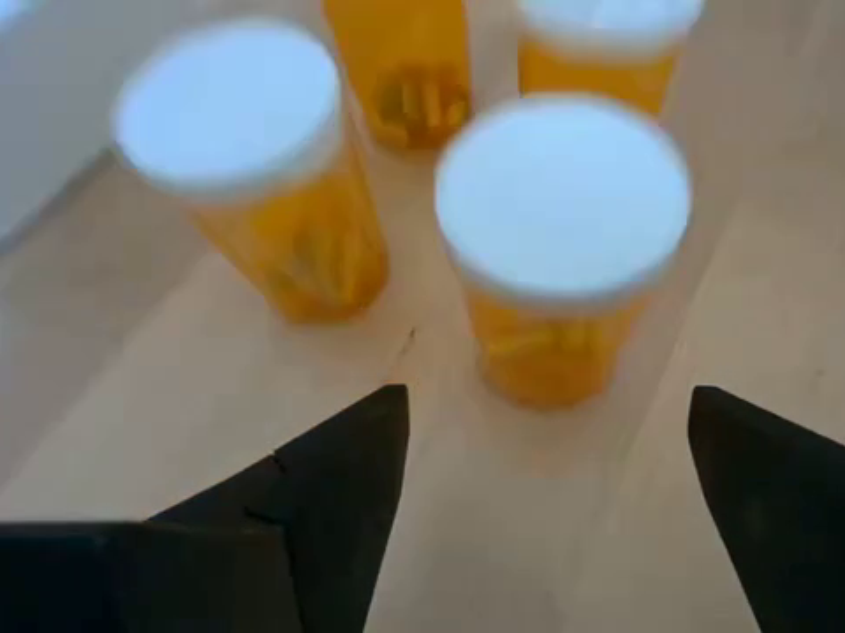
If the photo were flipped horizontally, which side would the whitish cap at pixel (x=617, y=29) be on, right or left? Left.
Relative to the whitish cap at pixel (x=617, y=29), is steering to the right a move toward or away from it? Toward.
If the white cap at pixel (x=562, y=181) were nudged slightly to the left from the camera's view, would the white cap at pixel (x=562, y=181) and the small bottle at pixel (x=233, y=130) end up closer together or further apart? Closer together.
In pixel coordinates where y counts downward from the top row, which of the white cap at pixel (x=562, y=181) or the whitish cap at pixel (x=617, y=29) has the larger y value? The white cap.
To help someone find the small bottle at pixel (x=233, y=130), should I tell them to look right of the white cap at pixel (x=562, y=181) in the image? No.
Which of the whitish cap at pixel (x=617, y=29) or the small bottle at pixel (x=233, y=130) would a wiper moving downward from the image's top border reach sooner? The whitish cap.
